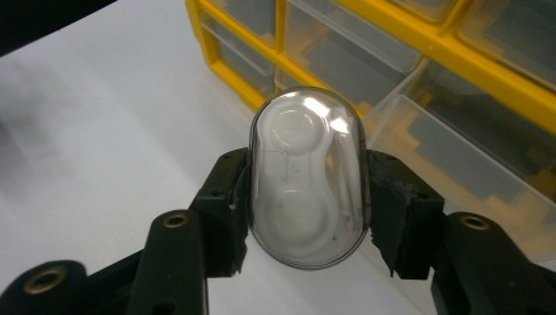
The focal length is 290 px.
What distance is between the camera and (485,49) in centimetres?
14.2

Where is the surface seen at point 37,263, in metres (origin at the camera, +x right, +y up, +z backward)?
(-0.255, -0.113, -0.301)

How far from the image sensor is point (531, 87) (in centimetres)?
13.6

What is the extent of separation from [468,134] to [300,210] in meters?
0.23

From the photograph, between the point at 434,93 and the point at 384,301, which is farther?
the point at 384,301

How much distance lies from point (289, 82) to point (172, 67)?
229mm

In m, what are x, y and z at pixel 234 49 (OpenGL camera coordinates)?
(-0.047, 0.118, -0.310)

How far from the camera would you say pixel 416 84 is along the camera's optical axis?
0.19 m

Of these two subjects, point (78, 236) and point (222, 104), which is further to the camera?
point (222, 104)

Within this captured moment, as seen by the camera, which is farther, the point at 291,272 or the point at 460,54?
the point at 291,272

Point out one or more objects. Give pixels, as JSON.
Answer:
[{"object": "clear drawer", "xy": [459, 163]}, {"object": "clear plastic case", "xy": [306, 177]}]

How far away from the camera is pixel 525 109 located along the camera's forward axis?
140 millimetres

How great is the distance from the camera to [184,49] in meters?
0.44

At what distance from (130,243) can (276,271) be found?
0.16 meters

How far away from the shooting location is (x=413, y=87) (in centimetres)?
19.1

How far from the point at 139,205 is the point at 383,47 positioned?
301mm

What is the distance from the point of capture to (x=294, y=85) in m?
0.28

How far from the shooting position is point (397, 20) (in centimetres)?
15.9
